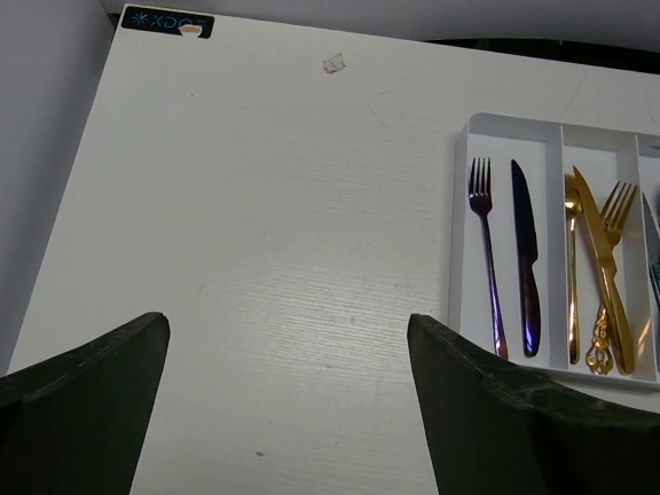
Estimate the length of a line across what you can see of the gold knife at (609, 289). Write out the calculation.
Real span ≈ 21.6 cm
Endpoints: (576, 169), (632, 371)
Span in pixels = √((632 − 576)² + (371 − 169)²) = 210 px
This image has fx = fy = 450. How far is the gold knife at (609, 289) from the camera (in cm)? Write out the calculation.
Distance = focal length × real span / span in pixels = 450 × 21.6 / 210 = 46.3 cm
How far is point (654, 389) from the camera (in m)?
0.43
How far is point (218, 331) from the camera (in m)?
0.44
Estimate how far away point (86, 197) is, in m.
0.48
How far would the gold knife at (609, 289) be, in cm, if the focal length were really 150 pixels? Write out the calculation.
Distance = focal length × real span / span in pixels = 150 × 21.6 / 210 = 15.4 cm
